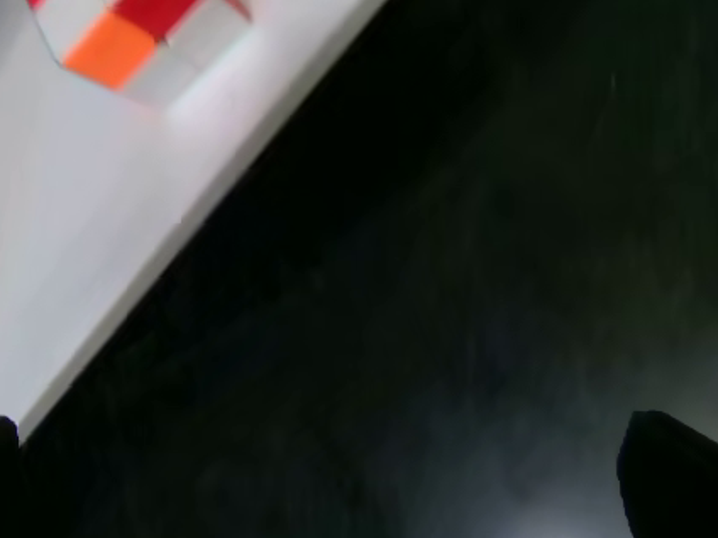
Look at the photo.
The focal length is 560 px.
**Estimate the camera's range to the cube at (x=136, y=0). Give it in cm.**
~16.6 centimetres

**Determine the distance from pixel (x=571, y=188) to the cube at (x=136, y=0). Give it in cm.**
~18.5 centimetres

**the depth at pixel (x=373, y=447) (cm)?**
~26.5 centimetres

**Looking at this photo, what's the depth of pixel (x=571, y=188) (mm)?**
~247 millimetres

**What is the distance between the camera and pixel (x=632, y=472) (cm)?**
~9.5 centimetres

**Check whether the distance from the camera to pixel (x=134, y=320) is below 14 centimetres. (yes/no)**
no

